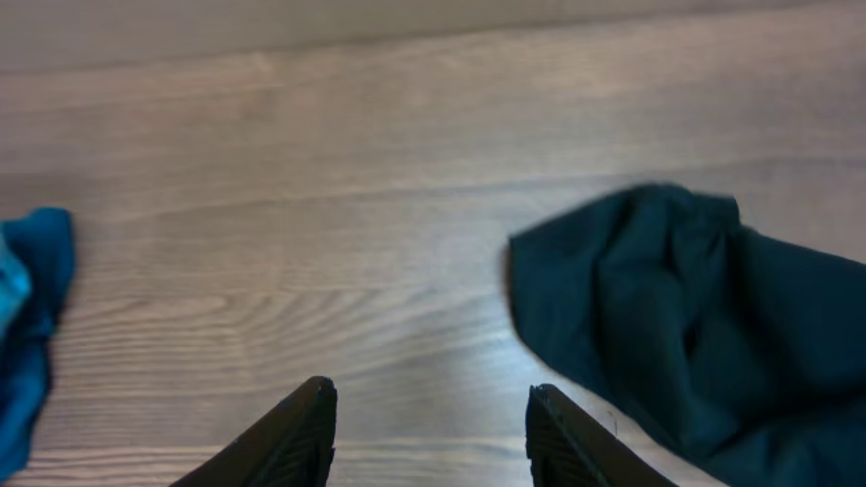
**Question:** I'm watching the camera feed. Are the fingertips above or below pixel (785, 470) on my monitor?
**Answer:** Above.

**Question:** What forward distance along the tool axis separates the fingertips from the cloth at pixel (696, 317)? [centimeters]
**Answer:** 22 centimeters.

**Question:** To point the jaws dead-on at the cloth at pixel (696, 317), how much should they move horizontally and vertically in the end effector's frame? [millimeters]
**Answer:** 208 millimeters to the right / 132 millimeters down.

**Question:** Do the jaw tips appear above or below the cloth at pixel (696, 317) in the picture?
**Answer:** Below.

